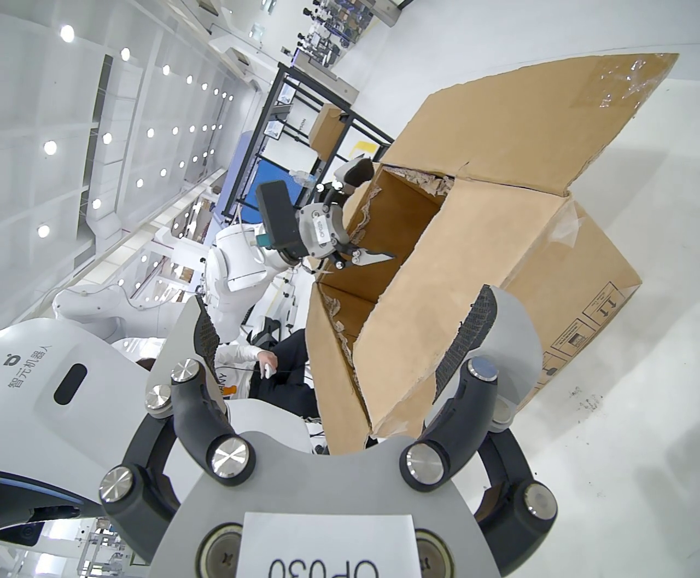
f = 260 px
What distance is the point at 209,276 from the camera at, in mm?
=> 429 millimeters
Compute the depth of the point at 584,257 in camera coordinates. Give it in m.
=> 0.177 meters
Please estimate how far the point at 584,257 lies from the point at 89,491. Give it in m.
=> 0.622 meters
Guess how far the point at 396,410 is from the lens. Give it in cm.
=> 23.5 centimeters
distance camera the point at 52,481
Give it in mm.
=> 314 millimeters
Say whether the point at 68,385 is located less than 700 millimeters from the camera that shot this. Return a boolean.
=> True
